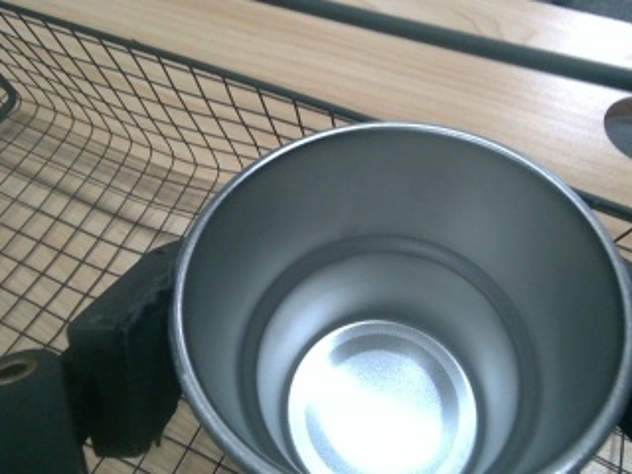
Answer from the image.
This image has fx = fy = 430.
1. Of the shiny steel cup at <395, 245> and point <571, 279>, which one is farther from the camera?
The shiny steel cup at <395, 245> is the more distant one.
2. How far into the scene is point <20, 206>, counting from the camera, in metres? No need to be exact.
Roughly 0.22 m from the viewpoint.
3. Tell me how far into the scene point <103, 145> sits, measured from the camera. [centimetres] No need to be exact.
That's 23 cm.
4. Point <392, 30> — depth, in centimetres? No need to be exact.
Depth: 9 cm.
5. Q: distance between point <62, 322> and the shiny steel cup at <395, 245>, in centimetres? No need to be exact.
Straight line: 16 cm.
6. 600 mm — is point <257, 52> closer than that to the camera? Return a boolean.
true
